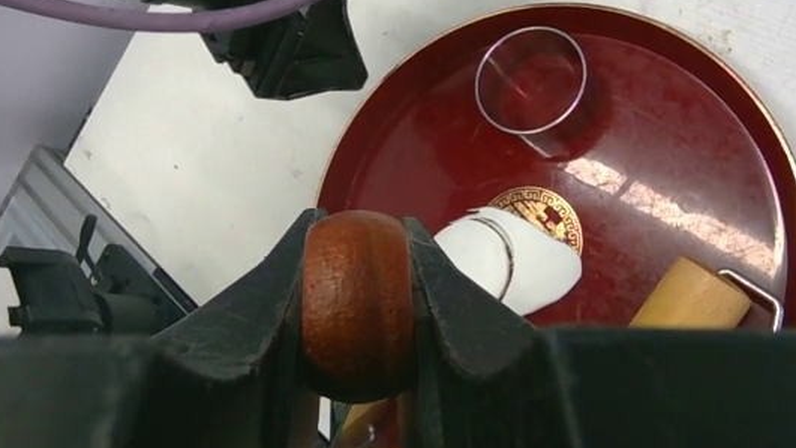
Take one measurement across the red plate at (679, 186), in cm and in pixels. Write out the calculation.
Real size ≈ 28.8 cm
Edge pixels: (330, 162), (795, 167)
Apparent size = sqrt((795 - 330)^2 + (167 - 162)^2) = 465 px
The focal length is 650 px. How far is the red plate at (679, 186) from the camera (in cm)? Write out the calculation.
Distance from the camera = focal length * real size / apparent size = 650 * 28.8 / 465 = 40.3 cm
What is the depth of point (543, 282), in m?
0.39
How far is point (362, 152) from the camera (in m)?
0.49
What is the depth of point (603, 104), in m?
0.41
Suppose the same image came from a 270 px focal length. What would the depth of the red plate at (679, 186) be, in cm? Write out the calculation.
Distance from the camera = focal length * real size / apparent size = 270 * 28.8 / 465 = 16.7 cm
